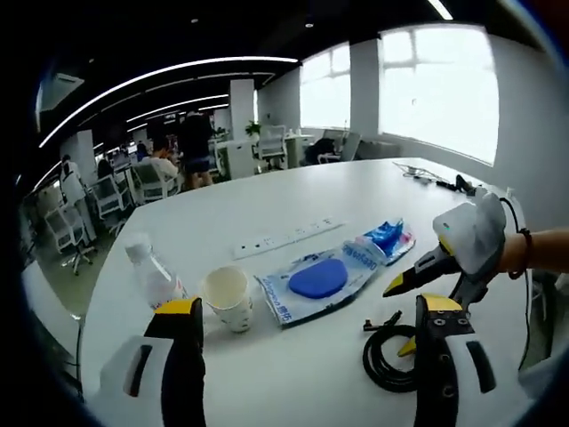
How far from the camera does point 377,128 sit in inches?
96.17

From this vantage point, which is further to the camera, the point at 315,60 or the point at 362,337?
the point at 315,60

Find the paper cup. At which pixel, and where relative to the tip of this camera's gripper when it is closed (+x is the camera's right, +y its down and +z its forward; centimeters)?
(228,295), offset (-10.5, 5.8, 11.5)

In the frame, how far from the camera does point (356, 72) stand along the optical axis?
2.33 m

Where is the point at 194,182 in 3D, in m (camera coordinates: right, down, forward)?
(-1.444, -0.488, 2.169)

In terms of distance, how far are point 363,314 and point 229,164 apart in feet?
9.76

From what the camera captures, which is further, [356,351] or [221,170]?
[221,170]

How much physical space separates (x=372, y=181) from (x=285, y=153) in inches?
102.51

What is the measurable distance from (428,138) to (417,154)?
0.27 m

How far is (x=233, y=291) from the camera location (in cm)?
24.1

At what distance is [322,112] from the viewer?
3.43 m

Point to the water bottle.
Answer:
(153, 274)

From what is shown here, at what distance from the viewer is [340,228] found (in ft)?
1.57

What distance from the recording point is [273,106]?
16.488ft

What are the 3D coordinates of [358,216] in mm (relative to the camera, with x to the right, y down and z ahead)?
(161, -9, 529)

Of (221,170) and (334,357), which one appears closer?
(334,357)

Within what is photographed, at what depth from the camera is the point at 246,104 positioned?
4.56m

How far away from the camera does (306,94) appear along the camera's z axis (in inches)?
144.43

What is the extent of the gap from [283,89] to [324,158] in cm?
366.8
